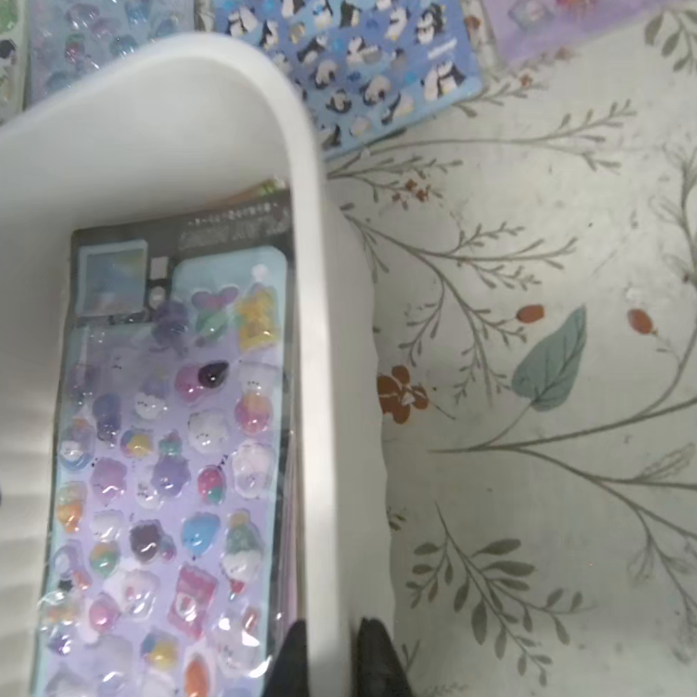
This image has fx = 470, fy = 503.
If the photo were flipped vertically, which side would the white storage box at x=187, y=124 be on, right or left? Left.
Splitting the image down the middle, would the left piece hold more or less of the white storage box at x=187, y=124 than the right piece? More.
